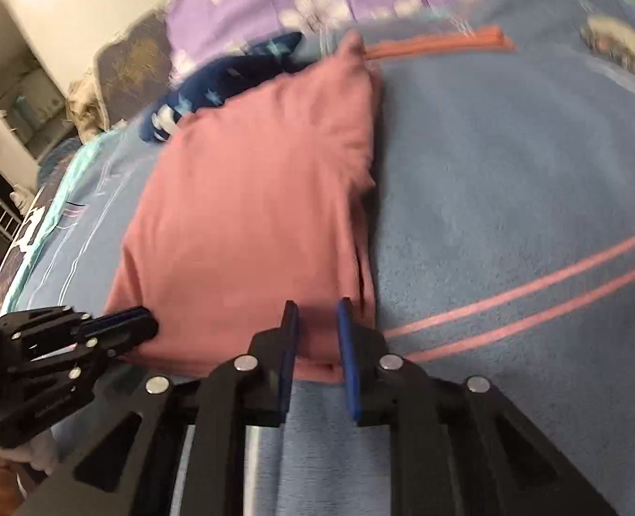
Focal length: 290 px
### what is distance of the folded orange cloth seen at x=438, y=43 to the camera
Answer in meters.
~0.228 meters.

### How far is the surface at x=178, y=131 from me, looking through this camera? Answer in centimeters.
~26.4 centimeters.

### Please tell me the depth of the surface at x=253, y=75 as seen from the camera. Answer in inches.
~13.0 inches.

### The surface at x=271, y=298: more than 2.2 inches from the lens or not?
Yes.

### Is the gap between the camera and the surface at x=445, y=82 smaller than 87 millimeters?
No.

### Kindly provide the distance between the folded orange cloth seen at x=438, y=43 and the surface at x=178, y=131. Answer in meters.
~0.301 meters.

